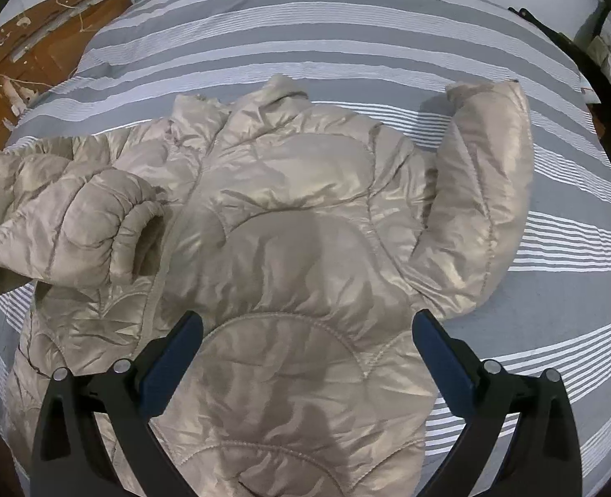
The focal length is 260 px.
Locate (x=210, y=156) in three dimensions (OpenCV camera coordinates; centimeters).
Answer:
(-11.5, -11.1, 27.9)

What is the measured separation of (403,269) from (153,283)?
0.702ft

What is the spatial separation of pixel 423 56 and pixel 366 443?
2.265 ft

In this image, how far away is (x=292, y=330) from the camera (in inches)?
6.84

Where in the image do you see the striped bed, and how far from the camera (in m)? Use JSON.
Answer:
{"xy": [347, 40], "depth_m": 0.458}

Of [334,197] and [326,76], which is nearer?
[334,197]

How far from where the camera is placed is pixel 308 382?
6.33 inches

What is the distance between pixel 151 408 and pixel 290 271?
0.510ft

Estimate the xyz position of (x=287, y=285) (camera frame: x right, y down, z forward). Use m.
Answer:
(-0.014, 0.029, 0.198)

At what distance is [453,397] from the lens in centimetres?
6.5

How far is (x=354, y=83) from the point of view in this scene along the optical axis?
0.369 metres

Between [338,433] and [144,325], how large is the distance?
18.0 cm

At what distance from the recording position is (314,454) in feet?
0.453

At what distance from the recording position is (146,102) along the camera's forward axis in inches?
16.51

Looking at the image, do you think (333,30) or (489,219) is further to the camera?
(333,30)

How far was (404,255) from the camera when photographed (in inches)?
8.18

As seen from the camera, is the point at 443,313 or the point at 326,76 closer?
the point at 443,313

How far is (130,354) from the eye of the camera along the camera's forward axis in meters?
0.176
